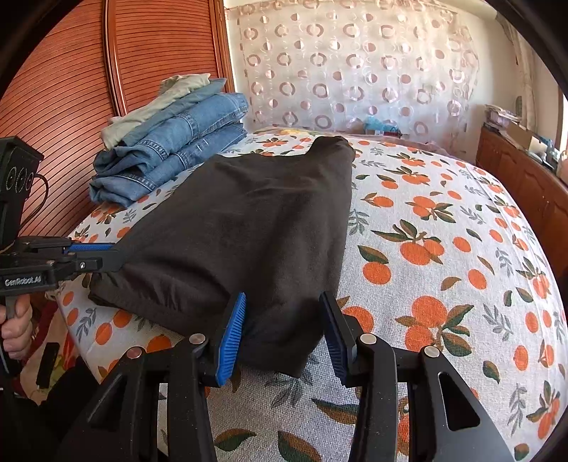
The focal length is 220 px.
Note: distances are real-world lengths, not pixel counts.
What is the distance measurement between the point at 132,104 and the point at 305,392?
1.022 metres

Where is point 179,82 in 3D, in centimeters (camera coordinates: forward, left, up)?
(28.2, 18.6, 29.0)

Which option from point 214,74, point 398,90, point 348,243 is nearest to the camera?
point 348,243

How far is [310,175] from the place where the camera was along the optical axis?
19.3cm

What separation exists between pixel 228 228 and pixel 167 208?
0.097 metres

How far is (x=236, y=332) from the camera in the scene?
9.3cm

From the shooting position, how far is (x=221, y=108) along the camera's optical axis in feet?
1.073

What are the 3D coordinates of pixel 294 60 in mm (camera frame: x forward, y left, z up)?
(1504, -111, 1686)

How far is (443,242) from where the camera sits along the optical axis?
0.516ft

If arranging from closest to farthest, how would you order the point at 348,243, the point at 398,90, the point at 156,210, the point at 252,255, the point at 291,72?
the point at 252,255, the point at 348,243, the point at 156,210, the point at 398,90, the point at 291,72

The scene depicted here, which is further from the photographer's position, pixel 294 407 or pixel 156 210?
pixel 156 210

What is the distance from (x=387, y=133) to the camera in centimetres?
154.6

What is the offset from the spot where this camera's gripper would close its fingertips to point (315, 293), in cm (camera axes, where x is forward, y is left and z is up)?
(-0.3, -1.9, 0.6)

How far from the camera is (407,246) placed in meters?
0.159

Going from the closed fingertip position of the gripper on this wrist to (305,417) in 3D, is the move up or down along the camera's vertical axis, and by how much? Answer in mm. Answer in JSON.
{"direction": "down", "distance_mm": 50}

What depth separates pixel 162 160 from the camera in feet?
0.897

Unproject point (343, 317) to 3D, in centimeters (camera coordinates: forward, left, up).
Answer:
(9.1, -2.8, -3.4)

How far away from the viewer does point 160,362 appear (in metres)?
0.064

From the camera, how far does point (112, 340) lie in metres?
0.116

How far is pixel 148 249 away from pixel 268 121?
2249mm

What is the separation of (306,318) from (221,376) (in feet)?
0.202

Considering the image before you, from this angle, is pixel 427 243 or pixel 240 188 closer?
pixel 427 243

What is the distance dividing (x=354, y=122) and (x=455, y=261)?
2.042 m

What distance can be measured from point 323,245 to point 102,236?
28.4 centimetres

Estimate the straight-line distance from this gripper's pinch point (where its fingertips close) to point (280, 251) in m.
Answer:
0.032

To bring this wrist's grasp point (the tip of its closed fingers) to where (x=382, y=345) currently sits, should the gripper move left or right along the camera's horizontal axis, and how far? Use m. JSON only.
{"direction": "right", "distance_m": 0.037}

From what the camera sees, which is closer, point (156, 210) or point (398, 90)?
point (156, 210)
